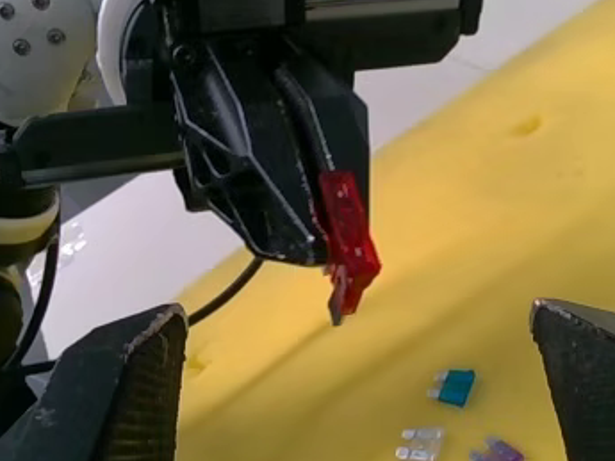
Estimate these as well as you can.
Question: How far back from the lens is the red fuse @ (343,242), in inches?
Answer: 4.2 in

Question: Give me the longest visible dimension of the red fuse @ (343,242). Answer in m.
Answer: 0.022 m

